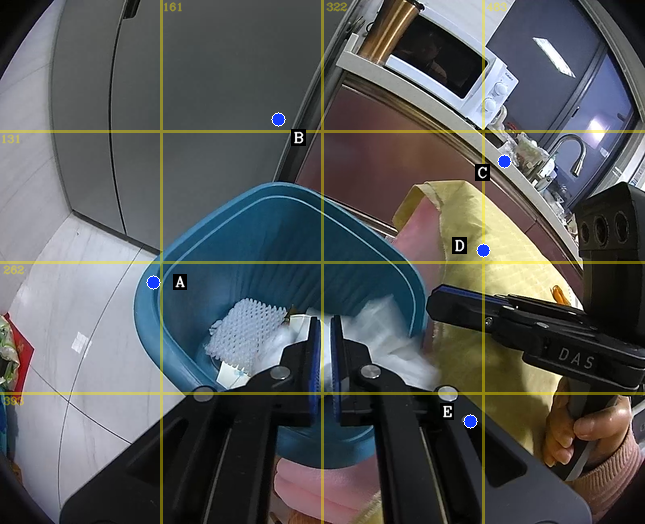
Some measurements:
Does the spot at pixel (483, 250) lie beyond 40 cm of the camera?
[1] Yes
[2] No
[2]
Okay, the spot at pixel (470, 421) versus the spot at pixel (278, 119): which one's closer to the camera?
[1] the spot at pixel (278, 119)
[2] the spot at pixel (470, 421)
[2]
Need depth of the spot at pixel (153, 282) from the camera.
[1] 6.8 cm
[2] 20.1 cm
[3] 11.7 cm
[3]
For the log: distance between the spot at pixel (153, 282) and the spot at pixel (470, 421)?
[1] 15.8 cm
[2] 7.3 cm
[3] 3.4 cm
[1]
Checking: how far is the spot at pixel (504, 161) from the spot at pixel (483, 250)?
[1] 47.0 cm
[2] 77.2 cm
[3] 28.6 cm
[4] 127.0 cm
[1]
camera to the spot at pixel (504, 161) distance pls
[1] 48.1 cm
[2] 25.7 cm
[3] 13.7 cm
[1]
